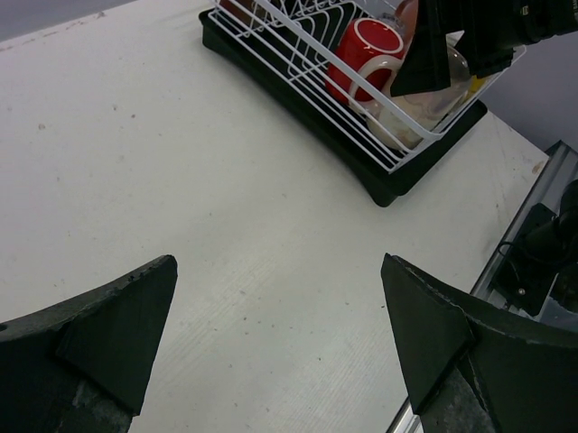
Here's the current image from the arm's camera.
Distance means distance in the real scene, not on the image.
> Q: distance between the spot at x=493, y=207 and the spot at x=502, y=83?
Around 0.288 metres.
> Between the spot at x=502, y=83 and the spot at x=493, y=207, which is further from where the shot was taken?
The spot at x=502, y=83.
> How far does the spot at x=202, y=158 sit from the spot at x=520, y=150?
Around 0.573 metres.
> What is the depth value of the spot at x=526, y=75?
Around 0.648 metres.
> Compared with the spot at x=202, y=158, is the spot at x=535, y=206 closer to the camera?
No.
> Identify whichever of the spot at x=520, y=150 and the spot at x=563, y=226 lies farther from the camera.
The spot at x=520, y=150.
